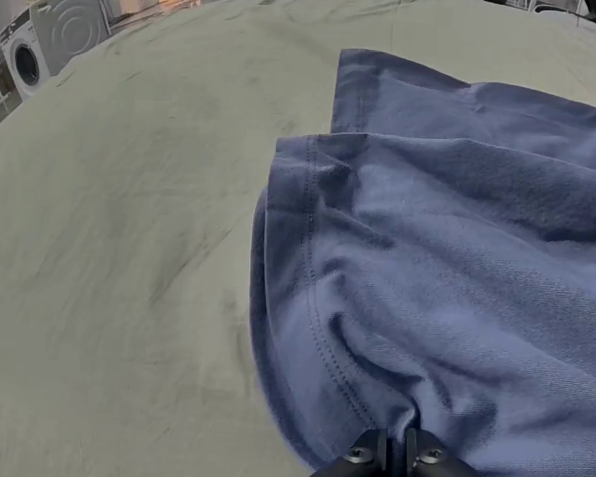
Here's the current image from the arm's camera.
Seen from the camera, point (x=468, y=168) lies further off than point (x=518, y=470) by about 7 centimeters.
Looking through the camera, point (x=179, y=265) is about 14 centimeters away.
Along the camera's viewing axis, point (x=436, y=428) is 8 centimeters out.
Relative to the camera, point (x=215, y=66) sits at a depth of 31 centimeters.
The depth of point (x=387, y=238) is 13 centimeters.
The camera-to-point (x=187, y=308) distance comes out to 13 centimeters.
